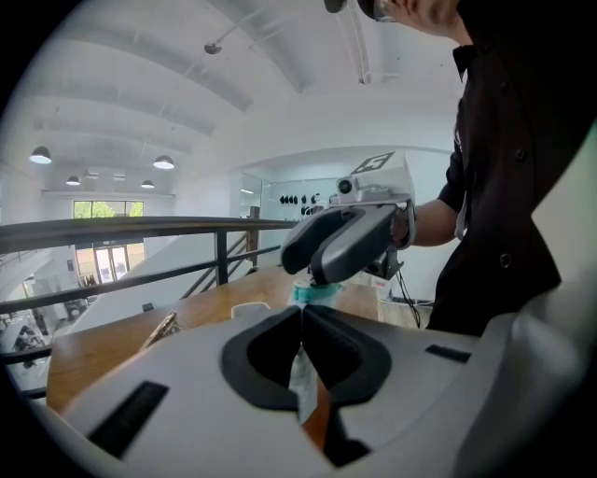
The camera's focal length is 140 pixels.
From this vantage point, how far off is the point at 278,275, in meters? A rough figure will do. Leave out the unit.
0.72
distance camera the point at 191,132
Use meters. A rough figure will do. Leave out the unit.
2.91
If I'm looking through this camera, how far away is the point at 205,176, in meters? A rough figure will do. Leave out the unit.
3.43
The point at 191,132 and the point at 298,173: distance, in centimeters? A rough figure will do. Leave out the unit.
354
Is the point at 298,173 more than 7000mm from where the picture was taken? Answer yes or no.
no
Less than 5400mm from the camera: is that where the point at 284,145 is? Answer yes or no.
yes
